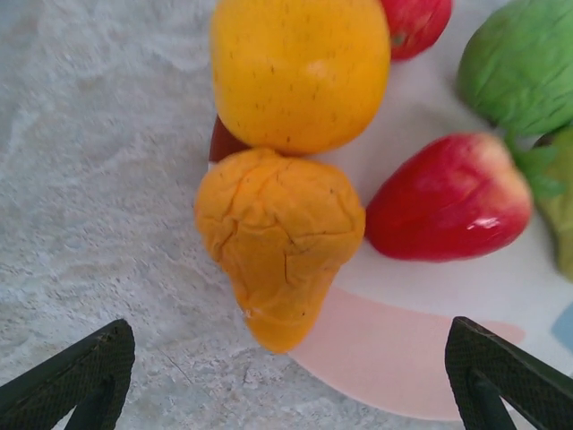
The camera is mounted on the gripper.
Query: If the green toy fruit at 524,62 is struck on the side facing away from the wrinkled orange toy fruit at 282,242, which way does it get knocked from the camera's view, left or right?
Result: left
Query: Cutting a strip off one side of this photo to lose the smooth yellow toy fruit at 300,72 but keep the green toy fruit at 524,62, which side should I cut, left or right?
Result: left
Query: Suppose a robot must pull the round pink-and-white plate at 404,367, not push it, so it ends up further off-centre in the image. Which side of the round pink-and-white plate at 404,367 should the gripper hold, left or right?
Result: right
Query: If crop_x is updated from the smooth yellow toy fruit at 300,72's center x to the glossy red strawberry-shaped toy fruit at 448,197's center x, does the crop move toward the right or left?
Result: right
